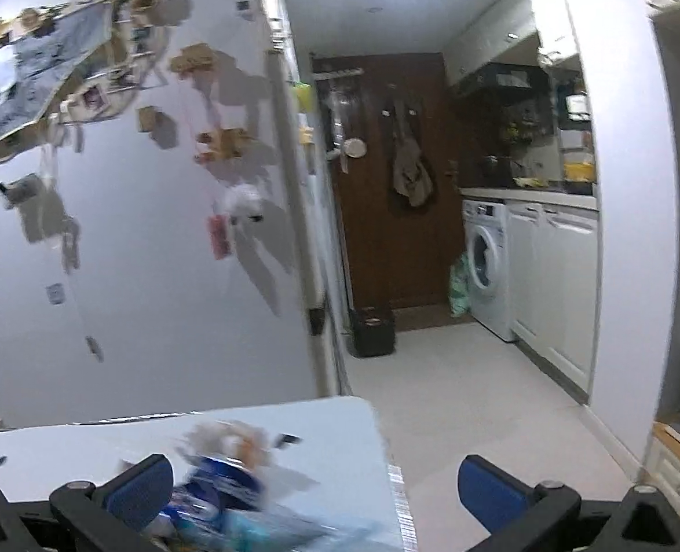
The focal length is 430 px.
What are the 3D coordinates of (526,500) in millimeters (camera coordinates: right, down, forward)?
(49, 54, 92)

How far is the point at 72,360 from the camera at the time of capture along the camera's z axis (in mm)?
1037

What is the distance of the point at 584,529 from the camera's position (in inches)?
2.93

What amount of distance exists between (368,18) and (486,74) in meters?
0.757

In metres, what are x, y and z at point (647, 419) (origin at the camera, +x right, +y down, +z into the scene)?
(1.037, 0.416, 1.115)

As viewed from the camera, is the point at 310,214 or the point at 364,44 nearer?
the point at 310,214

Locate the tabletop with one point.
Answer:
[27,457]

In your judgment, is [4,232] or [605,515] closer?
[605,515]

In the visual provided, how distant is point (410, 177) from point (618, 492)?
7.982 ft

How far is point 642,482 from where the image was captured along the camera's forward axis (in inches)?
43.40

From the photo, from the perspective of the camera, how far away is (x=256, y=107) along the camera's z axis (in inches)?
37.30

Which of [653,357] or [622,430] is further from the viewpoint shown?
[622,430]

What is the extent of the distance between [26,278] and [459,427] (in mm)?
1671

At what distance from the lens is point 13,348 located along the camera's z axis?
1.018m

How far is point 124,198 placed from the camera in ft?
3.168

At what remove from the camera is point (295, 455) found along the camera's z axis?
0.409 meters

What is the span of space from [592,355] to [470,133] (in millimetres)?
2034

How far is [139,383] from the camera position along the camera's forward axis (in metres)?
1.059
